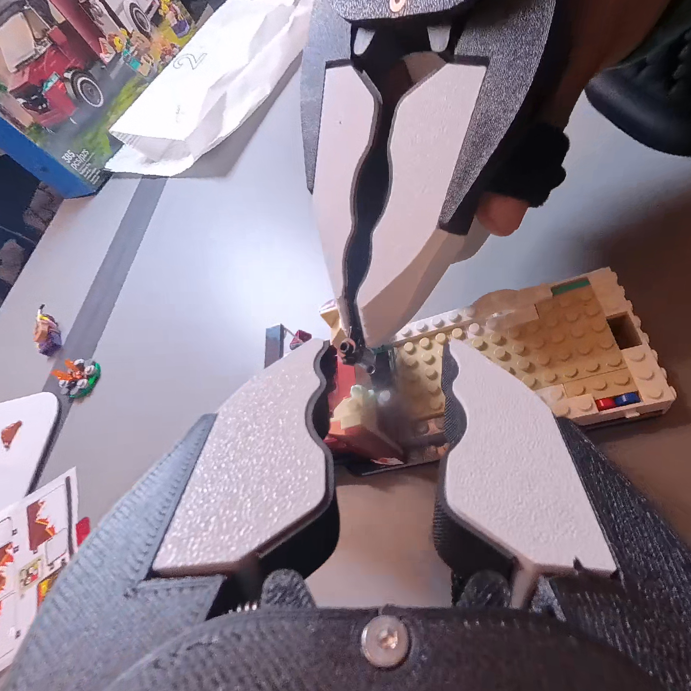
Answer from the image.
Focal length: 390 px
<question>Work out how far the surface at (x=199, y=94) is from the camera's viewpoint.</question>
<answer>42.7 centimeters</answer>
<question>Work out how far the surface at (x=335, y=198) is from the camera's viewpoint.</question>
<answer>14.7 centimeters</answer>
<question>Work out how far the surface at (x=260, y=128) is from the camera's viewpoint.</question>
<answer>41.3 centimeters</answer>
